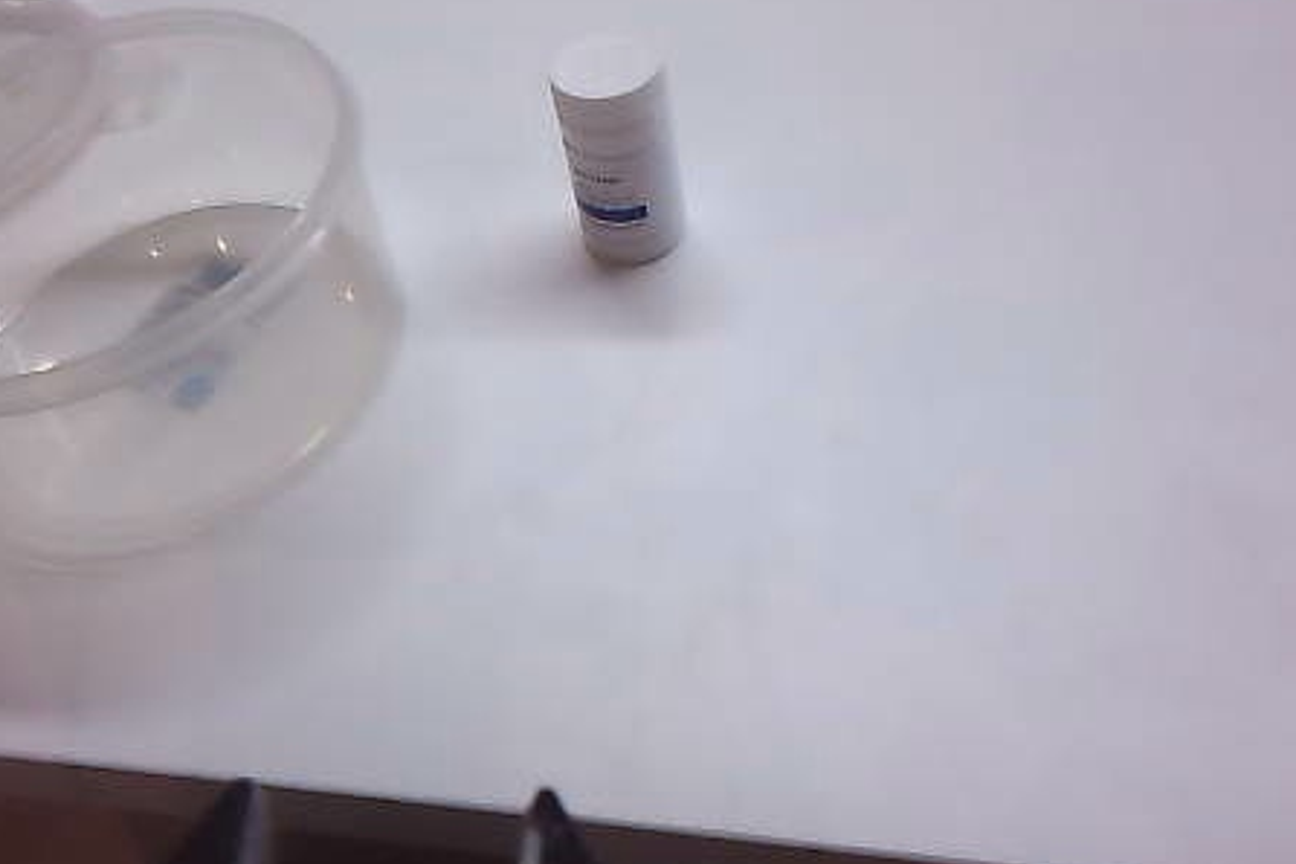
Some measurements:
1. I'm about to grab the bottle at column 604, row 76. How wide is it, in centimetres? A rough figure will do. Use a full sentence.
The physical width of the bottle at column 604, row 76 comes out to 3 centimetres.
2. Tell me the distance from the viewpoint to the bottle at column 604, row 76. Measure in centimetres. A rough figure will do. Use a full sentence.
Relative to the camera, the bottle at column 604, row 76 sits at a depth of 37 centimetres.
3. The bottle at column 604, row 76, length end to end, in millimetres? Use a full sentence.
In the real world, the longest dimension of the bottle at column 604, row 76 is about 69 millimetres.
